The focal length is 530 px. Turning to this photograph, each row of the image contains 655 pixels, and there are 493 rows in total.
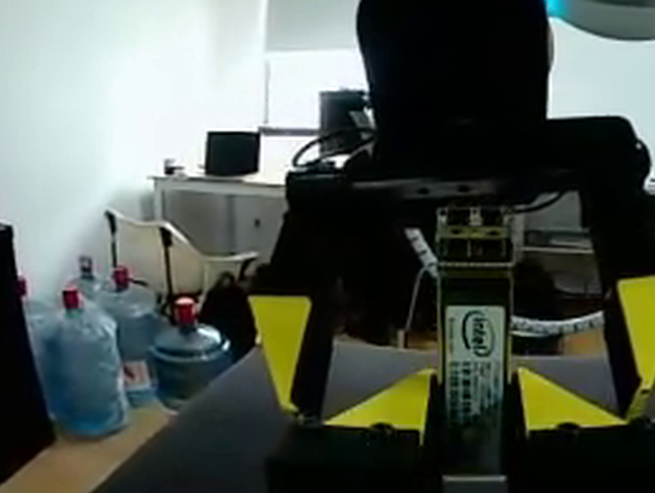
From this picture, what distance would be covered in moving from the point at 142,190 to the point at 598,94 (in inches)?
97.68

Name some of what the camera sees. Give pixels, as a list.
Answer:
- optical module (476, 327)

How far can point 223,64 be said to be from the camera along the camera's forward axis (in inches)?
126.79

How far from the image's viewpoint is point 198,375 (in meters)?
1.522

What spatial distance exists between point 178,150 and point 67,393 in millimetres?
1680

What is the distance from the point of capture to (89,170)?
7.511ft

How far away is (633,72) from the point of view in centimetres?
239.5

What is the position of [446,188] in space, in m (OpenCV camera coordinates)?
(0.044, -0.022, 0.193)

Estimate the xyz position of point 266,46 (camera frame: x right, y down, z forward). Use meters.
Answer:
(-0.414, -1.193, 3.100)

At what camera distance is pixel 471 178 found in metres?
0.190

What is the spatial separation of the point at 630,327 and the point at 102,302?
196.3 cm

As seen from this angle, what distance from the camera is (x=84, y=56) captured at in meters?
2.153

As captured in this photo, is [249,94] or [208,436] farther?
[249,94]

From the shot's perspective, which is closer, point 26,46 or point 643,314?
point 643,314

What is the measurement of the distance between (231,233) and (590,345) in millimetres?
2238

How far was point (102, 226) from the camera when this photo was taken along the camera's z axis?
240.5 cm

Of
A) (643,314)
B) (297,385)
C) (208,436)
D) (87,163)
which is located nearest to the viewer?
(643,314)

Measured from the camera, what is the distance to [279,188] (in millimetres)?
2446
